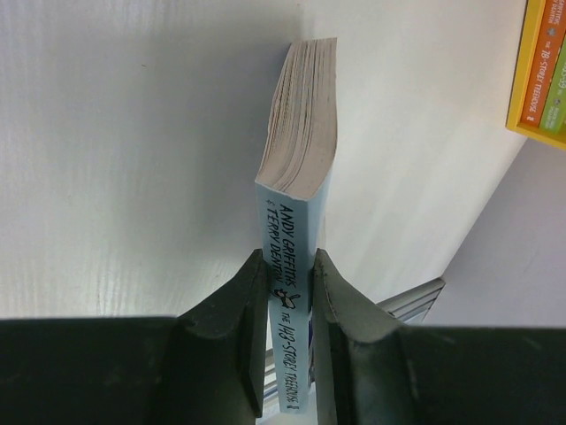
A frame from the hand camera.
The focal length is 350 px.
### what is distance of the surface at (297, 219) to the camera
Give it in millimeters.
112mm

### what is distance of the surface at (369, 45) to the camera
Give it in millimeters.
233mm

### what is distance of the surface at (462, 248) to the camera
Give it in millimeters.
704mm

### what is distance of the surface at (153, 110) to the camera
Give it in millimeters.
166mm

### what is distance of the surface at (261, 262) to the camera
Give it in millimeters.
123mm

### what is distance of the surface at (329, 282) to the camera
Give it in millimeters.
102mm

